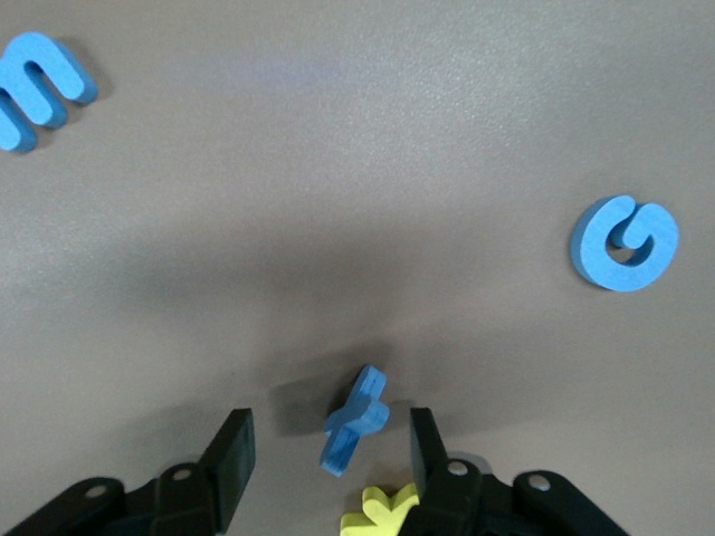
Q1. depth of the spot at (387, 166)
In cm, please. Round it. Number only.
A1. 15

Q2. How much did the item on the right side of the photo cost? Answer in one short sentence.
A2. The photo doesn't show what it cost, so I can't tell.

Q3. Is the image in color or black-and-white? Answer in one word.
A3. Color

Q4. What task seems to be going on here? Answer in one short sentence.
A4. A gripper seems to be about to pick up a small blue piece from a grey surface.

